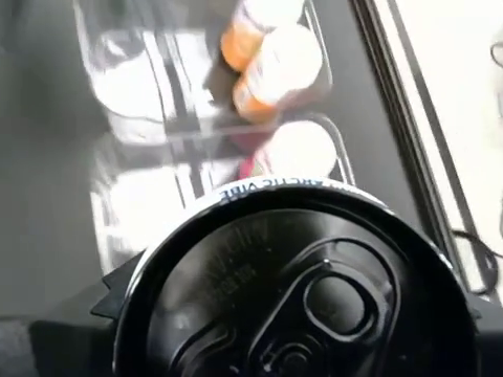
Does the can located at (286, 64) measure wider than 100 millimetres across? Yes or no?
no
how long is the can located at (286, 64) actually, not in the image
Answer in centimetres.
~13.0 centimetres
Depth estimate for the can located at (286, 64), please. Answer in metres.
~0.339 metres
